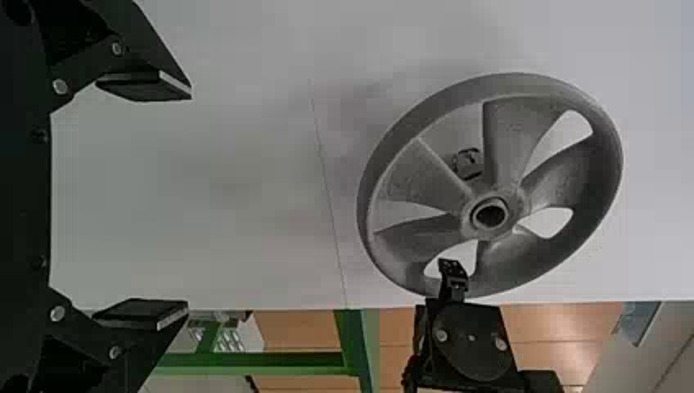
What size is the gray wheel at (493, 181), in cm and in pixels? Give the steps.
Real size ≈ 26.1 cm
Endpoints: (365, 246), (610, 123)
Size in the image = sqrt((610 - 365)^2 + (246 - 123)^2) = 274 px
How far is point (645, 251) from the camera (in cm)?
54.7
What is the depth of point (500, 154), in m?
0.352
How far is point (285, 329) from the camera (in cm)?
143.7
